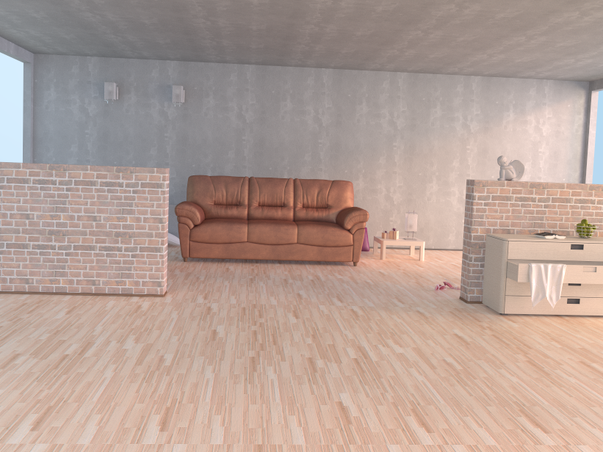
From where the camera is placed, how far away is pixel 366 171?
9.09 meters

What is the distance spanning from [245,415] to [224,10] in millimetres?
3985

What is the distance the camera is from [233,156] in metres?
8.92

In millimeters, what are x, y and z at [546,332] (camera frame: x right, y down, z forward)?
(1753, 758, 4672)

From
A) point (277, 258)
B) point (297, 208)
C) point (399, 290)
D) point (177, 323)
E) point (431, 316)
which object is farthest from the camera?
point (297, 208)

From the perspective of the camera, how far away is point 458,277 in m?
6.92

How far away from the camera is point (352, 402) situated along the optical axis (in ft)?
10.3

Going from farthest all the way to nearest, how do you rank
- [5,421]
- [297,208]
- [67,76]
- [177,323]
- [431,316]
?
[67,76]
[297,208]
[431,316]
[177,323]
[5,421]

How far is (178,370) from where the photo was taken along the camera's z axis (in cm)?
350

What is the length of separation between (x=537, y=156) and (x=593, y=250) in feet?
14.5

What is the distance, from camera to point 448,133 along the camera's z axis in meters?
9.13

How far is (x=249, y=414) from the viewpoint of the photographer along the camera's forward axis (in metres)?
2.92

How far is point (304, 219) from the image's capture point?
26.0ft

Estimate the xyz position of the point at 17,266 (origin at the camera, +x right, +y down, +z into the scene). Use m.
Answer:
(-2.29, 0.33, 5.25)

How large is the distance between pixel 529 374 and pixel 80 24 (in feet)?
17.8

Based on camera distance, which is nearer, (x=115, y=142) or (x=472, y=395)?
(x=472, y=395)

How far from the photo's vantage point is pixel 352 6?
5.45m

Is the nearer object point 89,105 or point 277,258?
point 277,258

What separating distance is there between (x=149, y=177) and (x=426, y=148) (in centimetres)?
493

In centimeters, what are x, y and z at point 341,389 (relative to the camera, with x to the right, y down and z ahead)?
(20, 82, 329)

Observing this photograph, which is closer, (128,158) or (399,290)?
(399,290)

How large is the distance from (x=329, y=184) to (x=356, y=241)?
1036mm

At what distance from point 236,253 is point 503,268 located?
125 inches
